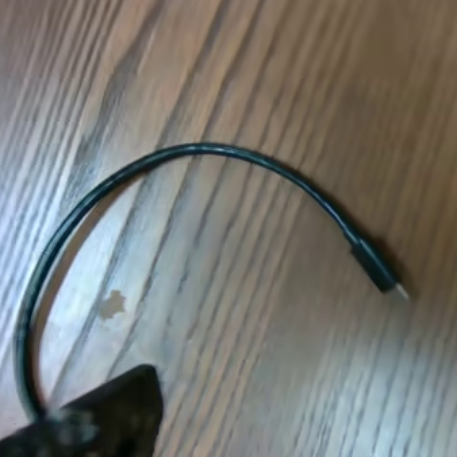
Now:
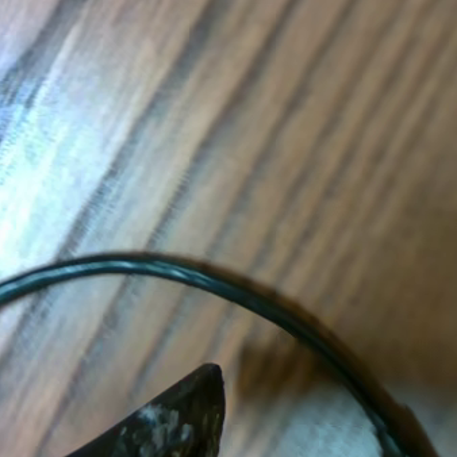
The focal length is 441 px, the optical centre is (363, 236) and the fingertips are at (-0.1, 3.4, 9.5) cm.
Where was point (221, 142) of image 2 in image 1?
[234, 77]
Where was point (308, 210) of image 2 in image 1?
[287, 110]
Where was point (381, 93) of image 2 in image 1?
[318, 40]
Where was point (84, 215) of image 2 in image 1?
[170, 119]
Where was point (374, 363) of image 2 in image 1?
[338, 195]
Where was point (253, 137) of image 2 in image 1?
[251, 73]
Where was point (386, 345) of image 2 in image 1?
[343, 184]
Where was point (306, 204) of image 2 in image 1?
[285, 107]
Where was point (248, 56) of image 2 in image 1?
[242, 32]
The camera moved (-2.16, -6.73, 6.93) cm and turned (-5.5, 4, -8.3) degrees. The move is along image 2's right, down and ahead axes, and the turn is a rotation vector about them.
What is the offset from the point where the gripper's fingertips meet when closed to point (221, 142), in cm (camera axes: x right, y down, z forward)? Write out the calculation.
Same point in image 1: (234, 77)
Lens distortion: small
Corrected for the turn = (234, 77) rotated by (5.5, -4, 8.3) degrees = (223, 2)
Disparity in y = 2 - 142 = -140 px
Pixels from centre = 2 - 236 = -234 px
Depth = (focal length · move down - pixels from centre · move ahead) / disparity = (441 · (-6.73) - (-234) · 6.93) / (-140) = (-2967.93 - (-1621.62)) / (-140) = -1346.31 / (-140) = 9.6 cm
Right of the camera = (x - centre x) · depth / focal length = (221 - 363) · 9.6 / 441 = -3.1 cm
Down from the camera = (y - centre y) · depth / focal length = (142 - 236) · 9.6 / 441 = -2.0 cm
From the fingertips = (right, down, depth) - fingertips = (-3.1, -2.0, 9.6) - (-0.1, 3.4, 9.5) = (-3.0, -5.4, 0.1) cm
Is that point where the fingertips would close? no
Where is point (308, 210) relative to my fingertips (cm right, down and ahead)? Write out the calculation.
Same point in image 1: (287, 110)
Lens distortion: small
Corrected for the turn = (287, 110) rotated by (5.5, -4, 8.3) degrees = (275, 48)
Disparity in y = 48 - 210 = -162 px
Pixels from centre = 48 - 236 = -188 px
Depth = (focal length · move down - pixels from centre · move ahead) / disparity = (441 · (-6.73) - (-188) · 6.93) / (-162) = (-2967.93 - (-1302.84)) / (-162) = -1665.09 / (-162) = 10.3 cm
Right of the camera = (x - centre x) · depth / focal length = (308 - 363) · 10.3 / 441 = -1.3 cm
Down from the camera = (y - centre y) · depth / focal length = (210 - 236) · 10.3 / 441 = -0.6 cm
From the fingertips = (right, down, depth) - fingertips = (-1.3, -0.6, 10.3) - (-0.1, 3.4, 9.5) = (-1.2, -4.0, 0.8) cm
Is that point where the fingertips would close? no
